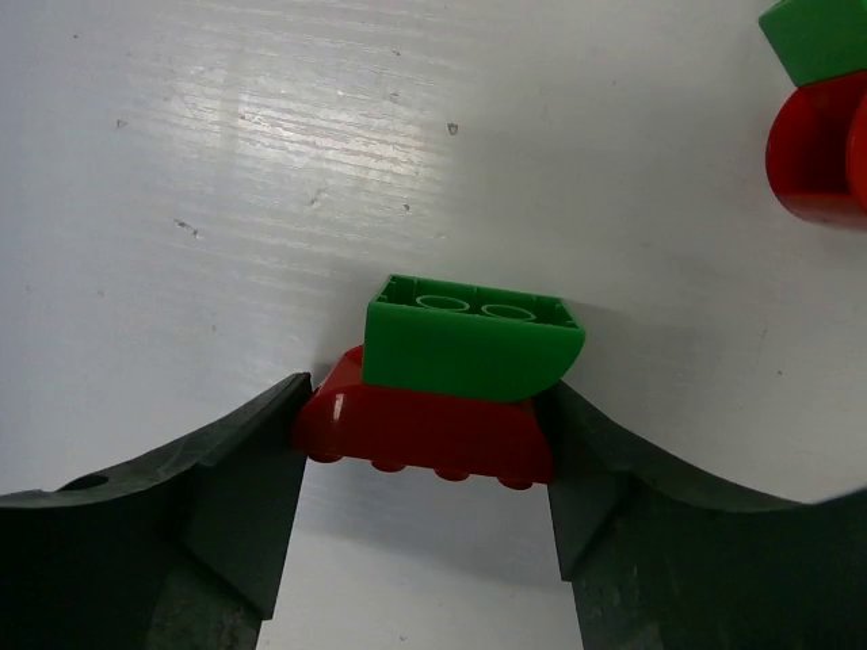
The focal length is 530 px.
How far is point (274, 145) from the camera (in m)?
0.14
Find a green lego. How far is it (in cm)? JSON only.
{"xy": [438, 337], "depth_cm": 10.7}
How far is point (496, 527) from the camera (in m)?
0.16
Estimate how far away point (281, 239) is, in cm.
14.4
